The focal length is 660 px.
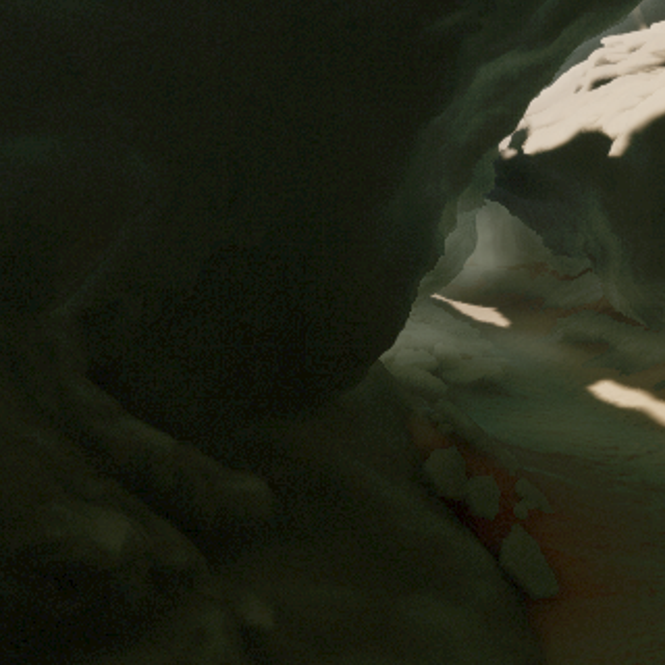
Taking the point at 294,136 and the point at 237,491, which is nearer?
the point at 237,491

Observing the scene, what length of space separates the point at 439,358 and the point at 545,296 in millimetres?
20075

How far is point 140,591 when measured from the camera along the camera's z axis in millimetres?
8298

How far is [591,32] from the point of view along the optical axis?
684 inches

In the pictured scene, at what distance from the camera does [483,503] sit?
44.2 ft

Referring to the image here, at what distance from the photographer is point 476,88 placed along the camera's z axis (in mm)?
17288

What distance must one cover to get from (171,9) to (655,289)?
76.2 feet

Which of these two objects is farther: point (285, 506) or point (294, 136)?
point (294, 136)

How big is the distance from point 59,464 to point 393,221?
8033mm

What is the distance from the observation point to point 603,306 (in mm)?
36616

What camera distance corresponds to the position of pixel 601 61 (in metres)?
37.7

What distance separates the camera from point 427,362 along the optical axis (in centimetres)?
2380

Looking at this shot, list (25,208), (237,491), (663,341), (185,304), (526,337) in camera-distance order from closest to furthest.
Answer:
(25,208)
(237,491)
(185,304)
(663,341)
(526,337)

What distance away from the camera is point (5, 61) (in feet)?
39.2

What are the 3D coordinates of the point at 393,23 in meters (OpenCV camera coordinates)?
(1.08, -5.88, 13.20)

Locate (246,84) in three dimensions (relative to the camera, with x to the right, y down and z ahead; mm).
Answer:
(-1734, -4755, 12870)

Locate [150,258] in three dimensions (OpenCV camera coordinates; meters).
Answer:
(-3.47, -1.37, 12.24)

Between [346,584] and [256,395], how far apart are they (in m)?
3.81

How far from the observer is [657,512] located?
1640 cm

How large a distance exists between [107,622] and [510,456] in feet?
34.1

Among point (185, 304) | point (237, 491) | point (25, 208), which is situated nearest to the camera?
point (25, 208)

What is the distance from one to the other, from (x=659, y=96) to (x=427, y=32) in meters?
13.5
